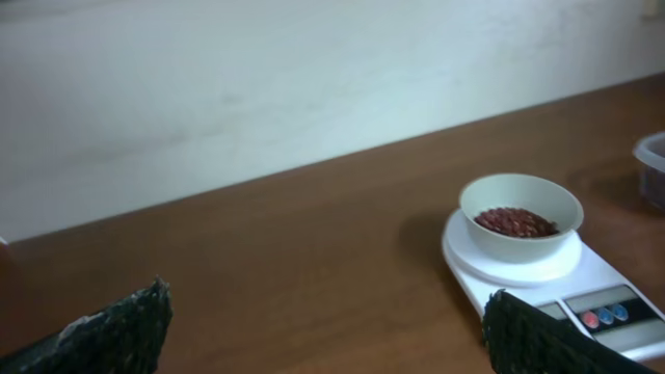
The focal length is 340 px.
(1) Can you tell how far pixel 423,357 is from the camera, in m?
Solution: approximately 0.336 m
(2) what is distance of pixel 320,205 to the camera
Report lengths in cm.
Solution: approximately 58.5 cm
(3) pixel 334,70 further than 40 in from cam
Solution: no
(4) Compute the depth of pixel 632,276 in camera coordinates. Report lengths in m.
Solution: approximately 0.370 m
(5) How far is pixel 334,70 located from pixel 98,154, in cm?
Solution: approximately 46.4 cm
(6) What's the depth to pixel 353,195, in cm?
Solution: approximately 59.2 cm
